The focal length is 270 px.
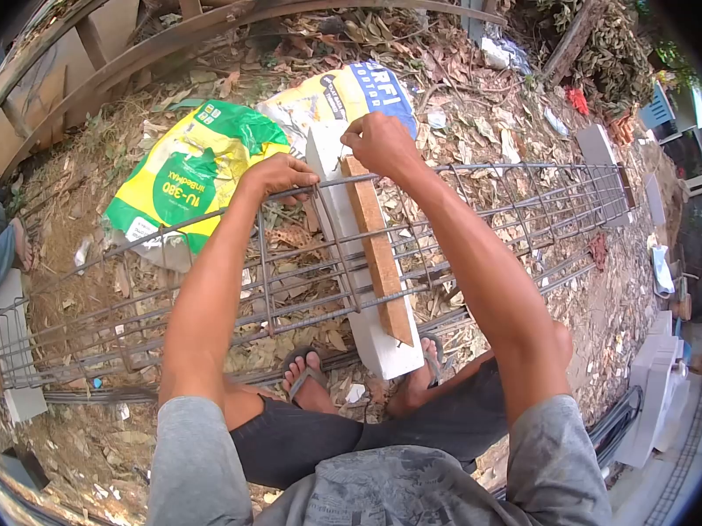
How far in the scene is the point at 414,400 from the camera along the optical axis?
59.8 cm

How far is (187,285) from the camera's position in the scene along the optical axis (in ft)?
0.92

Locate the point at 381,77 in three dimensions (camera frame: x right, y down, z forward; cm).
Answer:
(10.7, -60.5, 71.9)

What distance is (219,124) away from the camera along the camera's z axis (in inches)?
24.49

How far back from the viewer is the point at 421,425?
441 mm

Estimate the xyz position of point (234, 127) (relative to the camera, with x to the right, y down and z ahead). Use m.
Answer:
(-0.305, -0.369, 0.607)

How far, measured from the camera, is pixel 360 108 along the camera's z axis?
2.376ft

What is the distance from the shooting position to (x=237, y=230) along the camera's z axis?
1.071ft

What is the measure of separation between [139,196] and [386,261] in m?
0.67

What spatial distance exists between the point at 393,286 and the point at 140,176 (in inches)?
28.09

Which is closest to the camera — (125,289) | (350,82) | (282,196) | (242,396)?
(242,396)

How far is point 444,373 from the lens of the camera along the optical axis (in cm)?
72.6

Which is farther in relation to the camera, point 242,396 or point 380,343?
point 380,343

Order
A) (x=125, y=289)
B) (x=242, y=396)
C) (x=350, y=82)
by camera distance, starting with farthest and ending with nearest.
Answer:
(x=350, y=82) → (x=125, y=289) → (x=242, y=396)

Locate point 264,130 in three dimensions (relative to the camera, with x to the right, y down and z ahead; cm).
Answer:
(-22.9, -36.2, 63.9)

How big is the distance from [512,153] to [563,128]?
531 mm

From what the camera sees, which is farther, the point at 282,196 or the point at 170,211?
the point at 170,211

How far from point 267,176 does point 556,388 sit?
0.45 metres

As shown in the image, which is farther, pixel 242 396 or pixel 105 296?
pixel 105 296

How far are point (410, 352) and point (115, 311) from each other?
2.601 ft

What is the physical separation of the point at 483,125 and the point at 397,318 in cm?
84.3

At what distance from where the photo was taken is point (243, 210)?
33.6 centimetres

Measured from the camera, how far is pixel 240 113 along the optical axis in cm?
62.3
